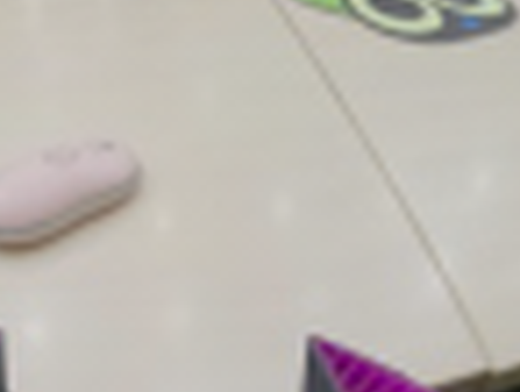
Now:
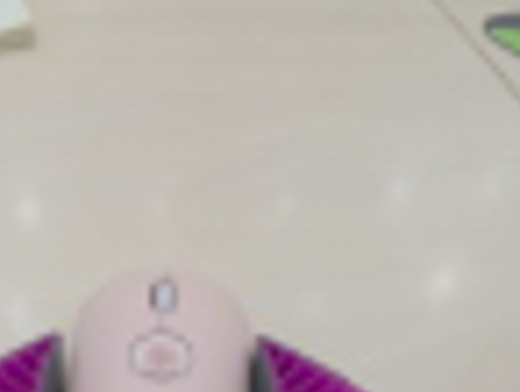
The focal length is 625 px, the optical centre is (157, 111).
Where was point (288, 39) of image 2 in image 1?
[140, 10]
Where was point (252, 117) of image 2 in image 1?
[103, 51]
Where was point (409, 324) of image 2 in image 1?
[161, 134]
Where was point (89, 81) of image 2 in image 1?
[13, 42]
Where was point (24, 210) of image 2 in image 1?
out of view
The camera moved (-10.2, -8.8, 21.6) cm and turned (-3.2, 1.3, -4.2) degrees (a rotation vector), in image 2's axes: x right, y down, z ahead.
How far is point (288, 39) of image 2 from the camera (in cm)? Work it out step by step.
Same point in image 1: (140, 10)
Lens distortion: small
Corrected for the turn = (140, 10) rotated by (3.2, -1.3, 4.2) degrees = (134, -28)
Shift in x = 134 - 288 = -154 px
Pixels from centre = 134 - 157 = -23 px
Depth = (focal length * move right - pixels from centre * move ahead) / shift = (625 * (-10.2) - (-23) * 21.6) / (-154) = (-6375 - (-496.8)) / (-154) = -5878.2 / (-154) = 38.2 cm
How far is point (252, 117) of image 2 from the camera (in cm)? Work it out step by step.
Same point in image 1: (103, 51)
Lens distortion: small
Corrected for the turn = (103, 51) rotated by (3.2, -1.3, 4.2) degrees = (94, 11)
Shift in x = 94 - 252 = -158 px
Pixels from centre = 94 - 157 = -63 px
Depth = (focal length * move right - pixels from centre * move ahead) / shift = (625 * (-10.2) - (-63) * 21.6) / (-158) = (-6375 - (-1360.8)) / (-158) = -5014.2 / (-158) = 31.7 cm
